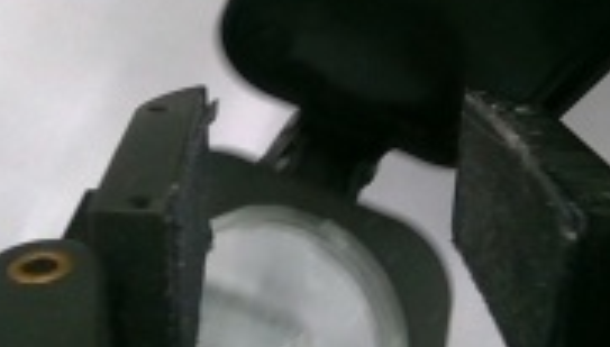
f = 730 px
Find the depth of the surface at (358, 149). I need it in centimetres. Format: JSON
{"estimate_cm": 17.2}
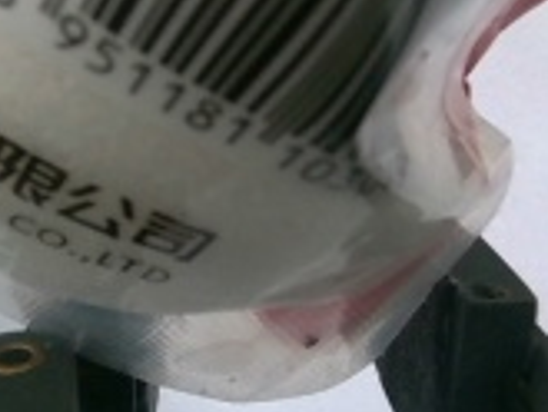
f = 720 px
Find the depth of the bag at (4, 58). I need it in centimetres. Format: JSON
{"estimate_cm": 4.7}
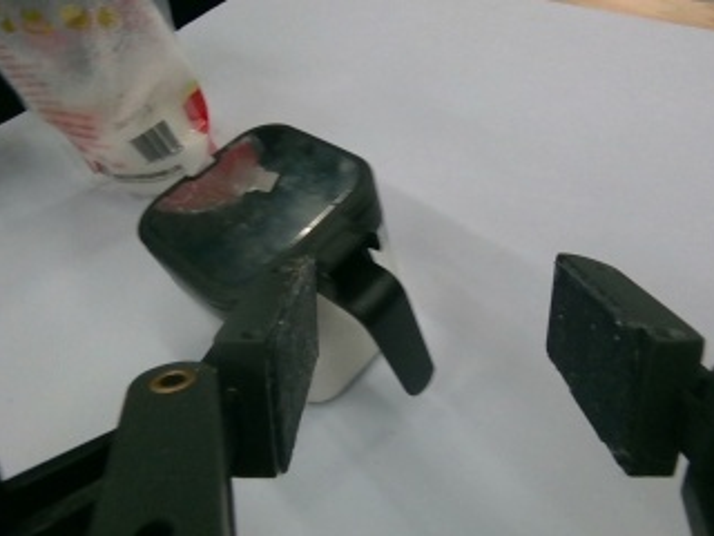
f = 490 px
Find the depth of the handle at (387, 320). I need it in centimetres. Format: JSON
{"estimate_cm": 15.8}
